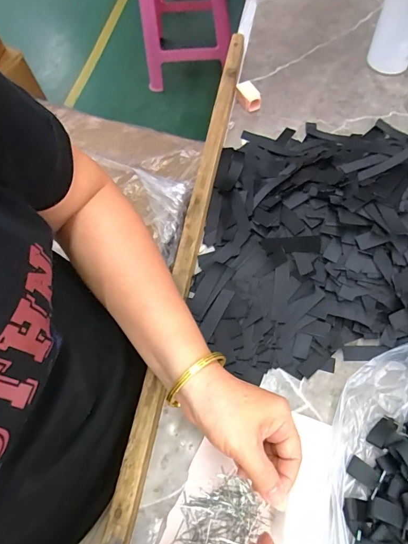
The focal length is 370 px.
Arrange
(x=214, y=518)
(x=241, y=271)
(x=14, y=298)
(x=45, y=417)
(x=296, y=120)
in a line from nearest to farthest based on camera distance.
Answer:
1. (x=14, y=298)
2. (x=45, y=417)
3. (x=214, y=518)
4. (x=241, y=271)
5. (x=296, y=120)

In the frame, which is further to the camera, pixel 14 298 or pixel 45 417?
pixel 45 417

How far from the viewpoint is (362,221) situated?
34.6 cm

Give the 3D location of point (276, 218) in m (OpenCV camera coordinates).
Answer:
(0.083, -0.059, 0.406)

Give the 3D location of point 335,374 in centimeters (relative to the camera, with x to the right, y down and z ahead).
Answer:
(13.5, 10.5, 35.2)

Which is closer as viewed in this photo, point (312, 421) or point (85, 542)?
point (312, 421)

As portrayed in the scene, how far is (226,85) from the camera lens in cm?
53.7

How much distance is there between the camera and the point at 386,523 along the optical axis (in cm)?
27.5

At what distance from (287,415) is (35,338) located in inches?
7.41

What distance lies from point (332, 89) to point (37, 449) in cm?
58.5

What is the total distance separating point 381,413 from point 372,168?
256 mm

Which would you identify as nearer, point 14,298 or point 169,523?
point 14,298

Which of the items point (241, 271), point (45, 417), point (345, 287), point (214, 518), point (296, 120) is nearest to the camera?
point (45, 417)

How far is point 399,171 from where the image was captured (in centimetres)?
38.1

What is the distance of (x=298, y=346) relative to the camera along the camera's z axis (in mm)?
364

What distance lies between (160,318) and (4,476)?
14.4 cm

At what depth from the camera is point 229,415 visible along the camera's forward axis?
0.264 metres

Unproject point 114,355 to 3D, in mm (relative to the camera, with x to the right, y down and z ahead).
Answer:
(-82, 81, 357)

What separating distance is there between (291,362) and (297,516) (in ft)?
0.444

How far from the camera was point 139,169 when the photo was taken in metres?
0.747

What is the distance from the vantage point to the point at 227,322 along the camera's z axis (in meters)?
0.379

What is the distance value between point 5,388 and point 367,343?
31.7cm

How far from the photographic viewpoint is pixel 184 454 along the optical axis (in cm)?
33.5
